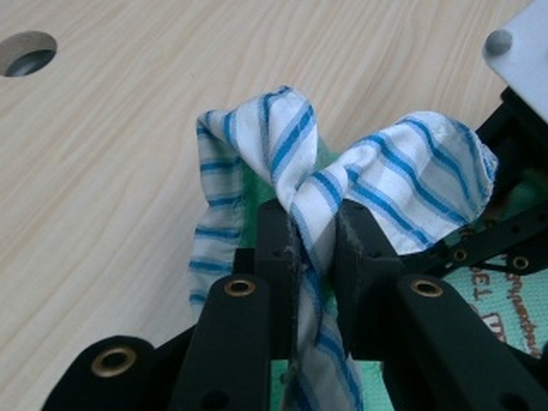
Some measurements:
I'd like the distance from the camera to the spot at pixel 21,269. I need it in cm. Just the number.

20.5

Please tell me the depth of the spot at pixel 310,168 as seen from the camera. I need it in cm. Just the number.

9.8

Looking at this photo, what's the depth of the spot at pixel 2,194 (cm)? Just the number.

22.7

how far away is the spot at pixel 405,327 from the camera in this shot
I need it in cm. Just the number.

6.4

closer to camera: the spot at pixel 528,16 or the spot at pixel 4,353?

spot at pixel 528,16

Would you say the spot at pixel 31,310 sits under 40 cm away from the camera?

yes

